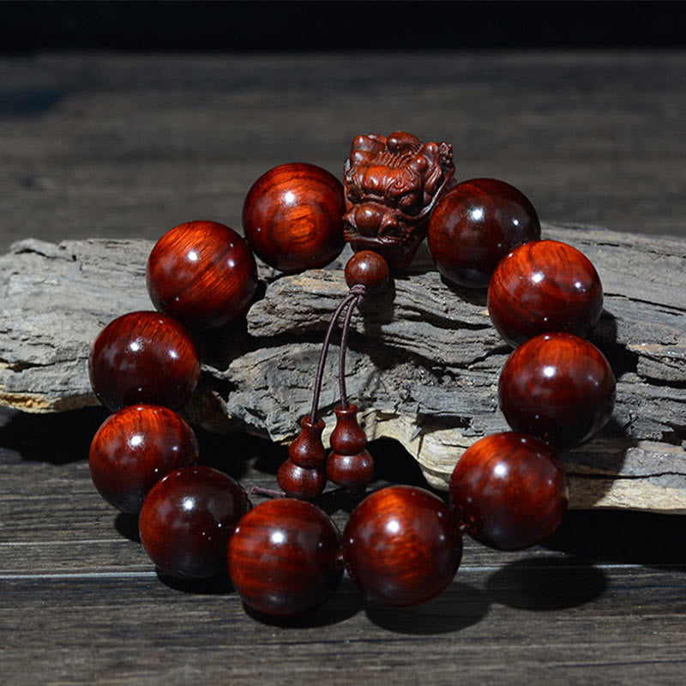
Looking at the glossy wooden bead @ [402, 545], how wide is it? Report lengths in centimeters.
2 cm
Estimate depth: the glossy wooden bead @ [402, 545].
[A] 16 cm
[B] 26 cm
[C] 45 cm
[B] 26 cm
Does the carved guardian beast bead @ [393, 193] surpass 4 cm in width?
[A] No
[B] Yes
[A] No
